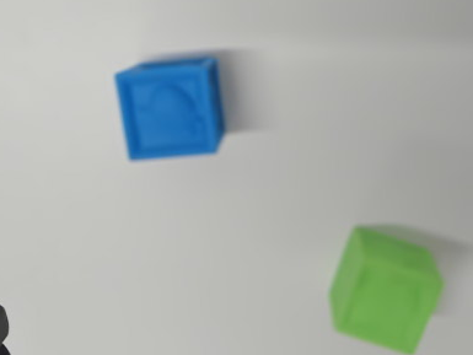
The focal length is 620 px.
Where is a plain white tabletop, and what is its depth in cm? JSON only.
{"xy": [14, 12], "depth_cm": 40.7}
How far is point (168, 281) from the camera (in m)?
0.449
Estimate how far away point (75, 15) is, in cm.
40.6
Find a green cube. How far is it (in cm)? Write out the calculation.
Position in the image: (386, 290)
Edges: (366, 342), (404, 240)
Apparent span = sqrt((404 - 366)**2 + (342 - 240)**2) = 109 px
Physical span ~ 7.5 cm
Depth = focal length * physical span / apparent span = 620 * 7.5 / 109 = 42.7 cm
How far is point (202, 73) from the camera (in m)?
0.365
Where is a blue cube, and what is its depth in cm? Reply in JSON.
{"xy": [172, 107], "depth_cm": 36.9}
